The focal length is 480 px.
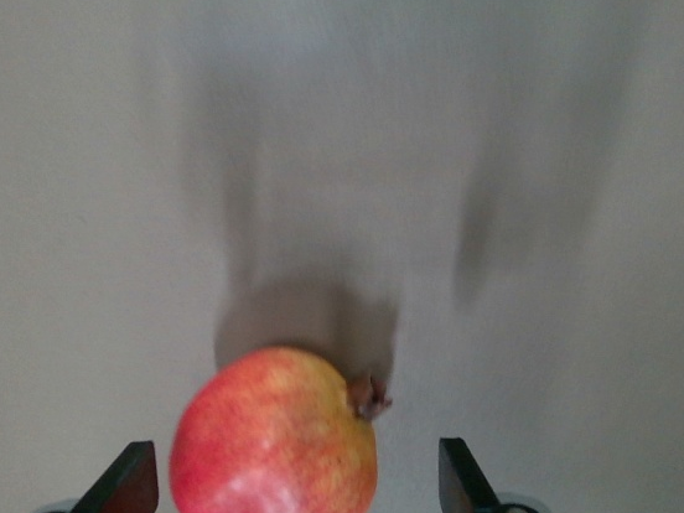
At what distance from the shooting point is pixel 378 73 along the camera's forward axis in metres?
0.172

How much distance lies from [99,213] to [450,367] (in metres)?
0.160

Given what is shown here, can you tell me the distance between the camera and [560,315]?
193 mm

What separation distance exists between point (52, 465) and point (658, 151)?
306 mm

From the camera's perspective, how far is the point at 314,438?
0.497 feet

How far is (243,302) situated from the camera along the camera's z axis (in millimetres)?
202

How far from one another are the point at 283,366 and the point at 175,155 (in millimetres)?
91

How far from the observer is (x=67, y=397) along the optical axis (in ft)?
0.734

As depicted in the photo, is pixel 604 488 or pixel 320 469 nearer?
pixel 320 469

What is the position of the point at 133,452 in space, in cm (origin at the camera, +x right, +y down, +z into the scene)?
(-6.1, 5.7, 13.5)

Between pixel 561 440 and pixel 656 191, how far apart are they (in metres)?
0.112

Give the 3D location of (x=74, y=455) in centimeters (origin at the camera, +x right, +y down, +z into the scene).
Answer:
(-13.5, 10.1, 23.4)

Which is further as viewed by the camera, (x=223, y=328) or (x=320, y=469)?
(x=223, y=328)

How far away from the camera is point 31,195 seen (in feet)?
0.639

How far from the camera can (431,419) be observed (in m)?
0.213

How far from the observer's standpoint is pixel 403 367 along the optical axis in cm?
20.6

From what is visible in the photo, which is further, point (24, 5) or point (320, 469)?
point (24, 5)
